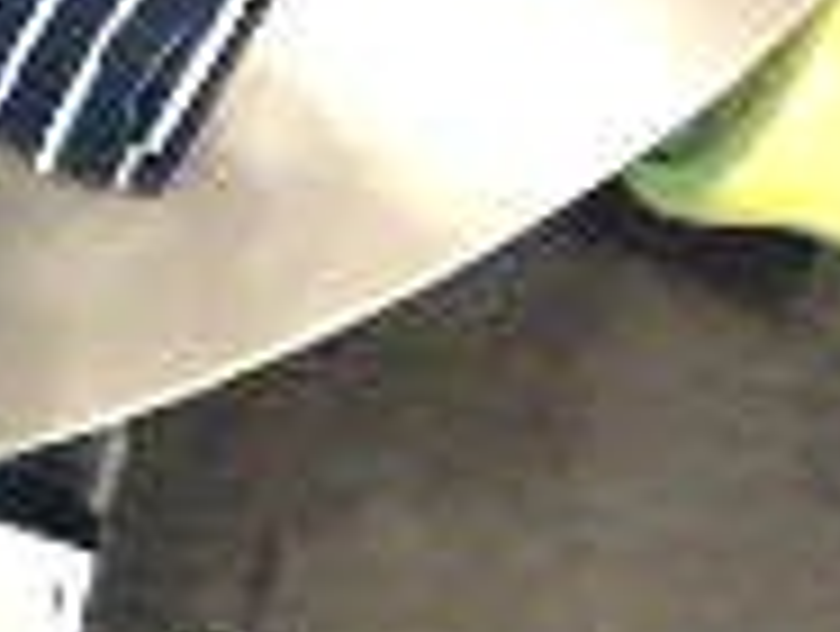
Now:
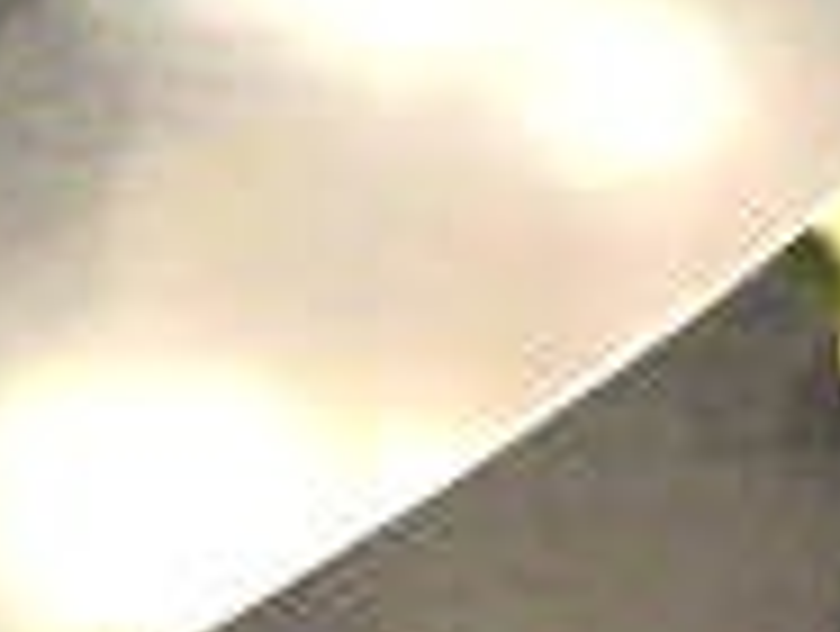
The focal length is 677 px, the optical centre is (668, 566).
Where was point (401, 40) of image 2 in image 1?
[398, 55]
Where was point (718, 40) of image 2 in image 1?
[560, 38]
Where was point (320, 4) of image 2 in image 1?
[363, 43]
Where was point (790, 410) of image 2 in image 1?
out of view
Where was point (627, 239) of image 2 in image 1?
[525, 141]
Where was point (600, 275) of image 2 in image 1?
[513, 161]
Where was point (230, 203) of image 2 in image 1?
[329, 122]
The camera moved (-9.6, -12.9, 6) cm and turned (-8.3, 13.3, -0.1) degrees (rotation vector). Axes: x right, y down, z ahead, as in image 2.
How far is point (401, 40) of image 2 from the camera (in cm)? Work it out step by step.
In image 1: (398, 55)
Lens distortion: too large to triangulate
Depth ≈ 7.9 cm
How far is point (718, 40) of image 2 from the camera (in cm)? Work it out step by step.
In image 1: (560, 38)
Lens distortion: too large to triangulate
Depth ≈ 11.0 cm
